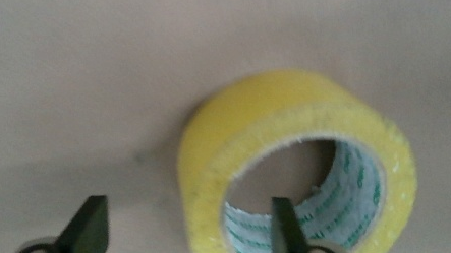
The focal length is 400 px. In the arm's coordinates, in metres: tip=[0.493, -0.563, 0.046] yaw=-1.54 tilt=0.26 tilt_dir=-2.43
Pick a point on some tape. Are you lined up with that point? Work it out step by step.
Tape: pixel (291, 107)
Spot straight below the gripper: (186, 217)
Offset right in the image ≈ 0.045 m
Offset up in the image ≈ 0.048 m
Image right, in the arm's axes = (cos(yaw), sin(yaw)) = (cos(-1.54), sin(-1.54)) = (0.031, -1.000)
Image up, in the arm's axes = (-sin(yaw), cos(yaw)) = (1.000, 0.031)
Move = offset right * image right + offset up * image up = 0.045 * (0.031, -1.000) + 0.048 * (1.000, 0.031) = (0.049, -0.044) m
New position = tip + move = (0.493, -0.563) + (0.049, -0.044) = (0.542, -0.607) m
Distance to move = sqrt(0.049^2 + (-0.044)^2) = 0.066 m
Lined up (within 0.02 m)? 0.066 >= 0.02, so no
